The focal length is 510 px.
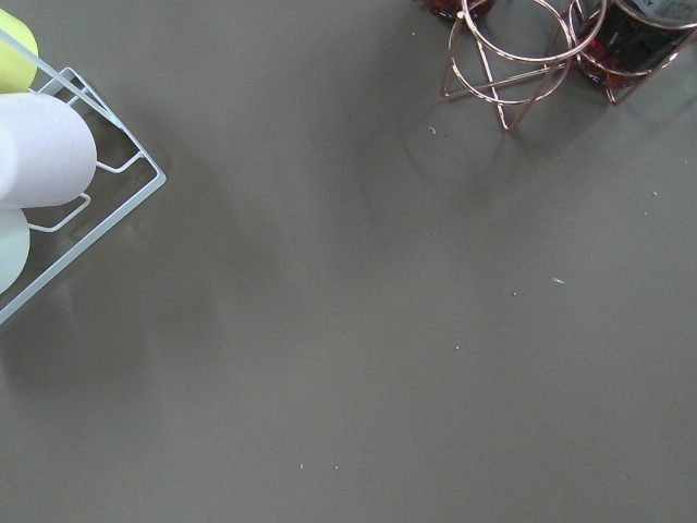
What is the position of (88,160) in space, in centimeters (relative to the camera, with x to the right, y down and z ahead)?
(-17.6, -7.0, 34.2)

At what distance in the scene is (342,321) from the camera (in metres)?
0.402

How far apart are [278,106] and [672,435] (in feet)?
1.319

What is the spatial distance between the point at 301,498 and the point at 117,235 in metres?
0.259

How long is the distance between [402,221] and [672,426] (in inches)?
10.02

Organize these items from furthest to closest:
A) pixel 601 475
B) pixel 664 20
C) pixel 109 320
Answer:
pixel 109 320 → pixel 601 475 → pixel 664 20

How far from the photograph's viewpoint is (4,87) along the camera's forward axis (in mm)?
340

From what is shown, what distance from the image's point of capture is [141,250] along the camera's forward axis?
0.420 metres

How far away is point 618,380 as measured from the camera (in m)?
0.383

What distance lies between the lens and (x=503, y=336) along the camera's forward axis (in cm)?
39.3

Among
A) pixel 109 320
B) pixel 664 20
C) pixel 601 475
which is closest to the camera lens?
pixel 664 20

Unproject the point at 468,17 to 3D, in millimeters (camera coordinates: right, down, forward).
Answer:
(72, -148, 304)

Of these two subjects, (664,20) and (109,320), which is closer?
(664,20)

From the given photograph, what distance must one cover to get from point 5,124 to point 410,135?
279 millimetres

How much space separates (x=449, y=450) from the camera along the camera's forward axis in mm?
385

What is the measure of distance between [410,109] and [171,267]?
0.775ft

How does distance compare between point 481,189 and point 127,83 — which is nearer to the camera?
point 481,189

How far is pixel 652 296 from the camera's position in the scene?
38.9 cm

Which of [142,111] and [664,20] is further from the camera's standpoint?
[142,111]

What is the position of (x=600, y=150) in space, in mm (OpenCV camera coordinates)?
(202, -91, 406)

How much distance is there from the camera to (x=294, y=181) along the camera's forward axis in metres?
0.419

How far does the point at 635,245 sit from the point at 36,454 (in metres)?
0.503

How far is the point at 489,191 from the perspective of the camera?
408 millimetres
